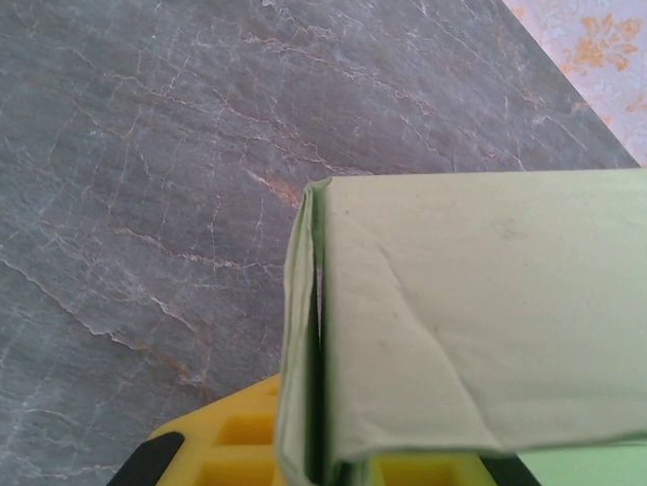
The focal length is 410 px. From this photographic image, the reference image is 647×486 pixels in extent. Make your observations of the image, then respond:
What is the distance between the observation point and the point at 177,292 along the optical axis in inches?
7.06

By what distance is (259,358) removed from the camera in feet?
0.621

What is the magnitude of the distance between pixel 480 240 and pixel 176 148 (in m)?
0.156

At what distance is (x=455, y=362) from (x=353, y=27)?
26.2cm

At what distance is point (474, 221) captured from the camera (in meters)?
0.096

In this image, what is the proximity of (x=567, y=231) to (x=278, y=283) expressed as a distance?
136mm

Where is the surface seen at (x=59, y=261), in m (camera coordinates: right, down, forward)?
(-0.107, 0.007, 0.161)

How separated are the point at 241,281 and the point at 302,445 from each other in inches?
5.47

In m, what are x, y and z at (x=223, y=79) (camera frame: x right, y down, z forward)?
(-0.054, -0.088, 0.216)

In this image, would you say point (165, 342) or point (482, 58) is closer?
point (165, 342)

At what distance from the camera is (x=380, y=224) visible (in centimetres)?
9.2

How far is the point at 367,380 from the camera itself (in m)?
0.067

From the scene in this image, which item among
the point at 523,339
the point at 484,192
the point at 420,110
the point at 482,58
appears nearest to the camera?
the point at 523,339

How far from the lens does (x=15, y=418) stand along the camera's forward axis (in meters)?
0.144

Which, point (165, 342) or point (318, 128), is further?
point (318, 128)

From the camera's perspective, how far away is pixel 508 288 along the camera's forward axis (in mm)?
82

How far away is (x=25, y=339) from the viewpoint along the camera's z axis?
0.492 feet

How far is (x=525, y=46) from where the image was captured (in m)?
0.371

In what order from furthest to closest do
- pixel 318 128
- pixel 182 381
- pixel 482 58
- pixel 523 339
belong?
1. pixel 482 58
2. pixel 318 128
3. pixel 182 381
4. pixel 523 339

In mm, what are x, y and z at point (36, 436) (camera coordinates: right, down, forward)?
(-104, 70, 145)

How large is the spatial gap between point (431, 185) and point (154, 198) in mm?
133

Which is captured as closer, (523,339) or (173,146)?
(523,339)
